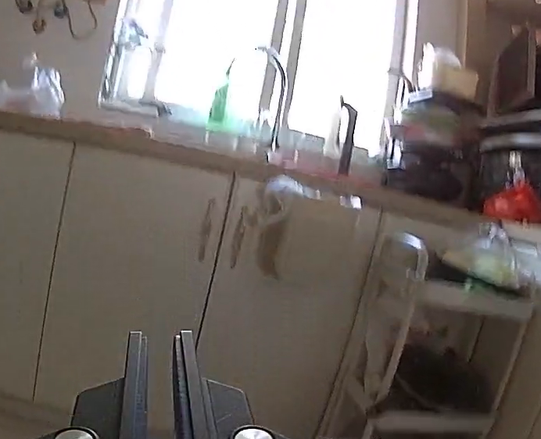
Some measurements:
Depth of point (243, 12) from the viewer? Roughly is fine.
1.7 metres from the camera.
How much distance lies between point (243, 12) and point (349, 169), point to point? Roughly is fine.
The distance is about 0.7 metres.
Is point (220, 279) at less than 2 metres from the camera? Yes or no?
yes
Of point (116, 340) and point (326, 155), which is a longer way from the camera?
Point (326, 155), by depth.
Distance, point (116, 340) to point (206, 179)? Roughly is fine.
Around 0.4 metres.
